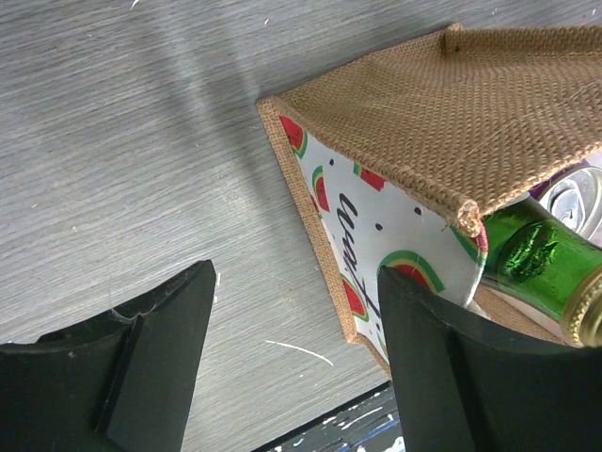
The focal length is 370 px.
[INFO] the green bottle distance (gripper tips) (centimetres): 8.5
